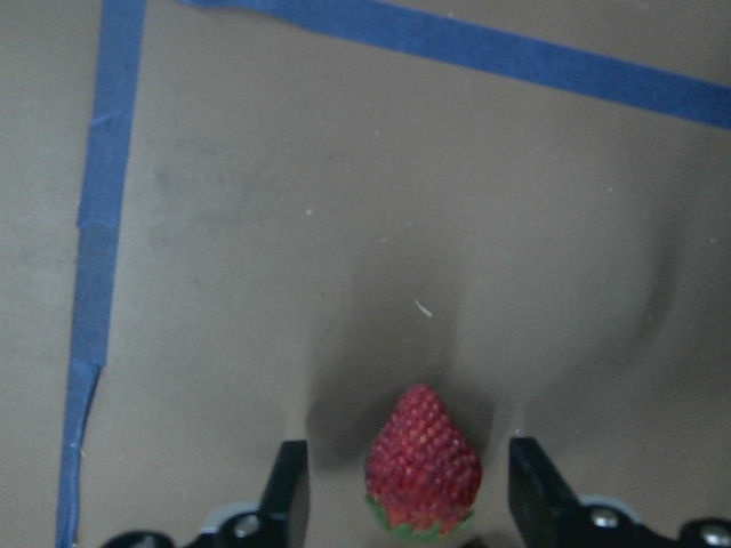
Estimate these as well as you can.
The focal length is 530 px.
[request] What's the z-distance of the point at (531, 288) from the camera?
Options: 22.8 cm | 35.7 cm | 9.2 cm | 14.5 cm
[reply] 14.5 cm
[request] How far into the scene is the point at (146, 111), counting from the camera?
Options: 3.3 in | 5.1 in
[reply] 5.1 in
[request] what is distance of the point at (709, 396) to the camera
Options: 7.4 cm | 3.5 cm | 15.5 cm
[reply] 15.5 cm
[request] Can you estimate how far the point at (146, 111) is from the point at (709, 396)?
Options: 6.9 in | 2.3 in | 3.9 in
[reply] 6.9 in
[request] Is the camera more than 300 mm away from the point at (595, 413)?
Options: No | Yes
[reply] No
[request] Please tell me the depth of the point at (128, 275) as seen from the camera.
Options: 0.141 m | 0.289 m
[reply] 0.141 m
